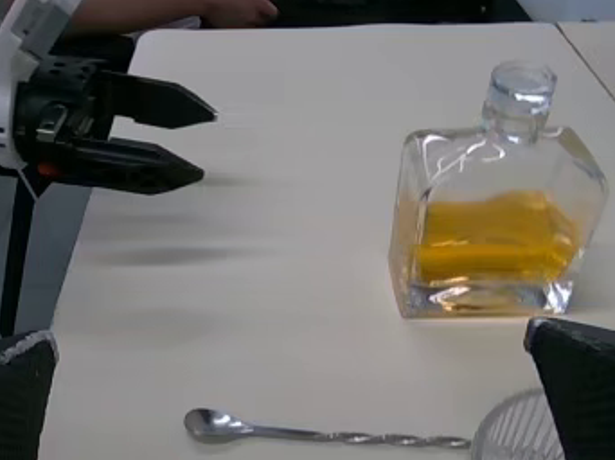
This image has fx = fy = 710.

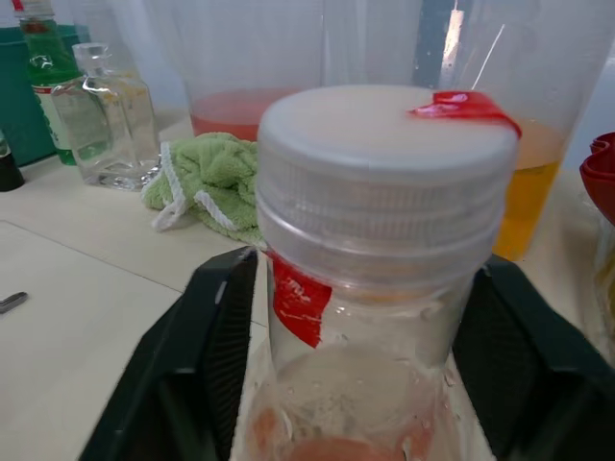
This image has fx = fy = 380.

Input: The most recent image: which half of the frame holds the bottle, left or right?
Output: left
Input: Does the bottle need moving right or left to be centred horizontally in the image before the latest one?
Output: left
